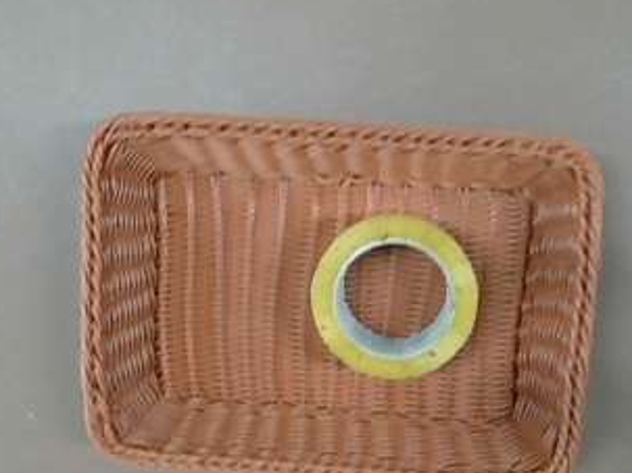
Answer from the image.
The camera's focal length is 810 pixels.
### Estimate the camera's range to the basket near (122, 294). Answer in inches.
23.0 inches

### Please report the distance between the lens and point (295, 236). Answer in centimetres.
60.3 centimetres

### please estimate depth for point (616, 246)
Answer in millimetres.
588 millimetres

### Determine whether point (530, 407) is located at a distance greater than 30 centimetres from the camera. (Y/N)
Y

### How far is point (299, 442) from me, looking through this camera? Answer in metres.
0.581 metres

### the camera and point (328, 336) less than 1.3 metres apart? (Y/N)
Y

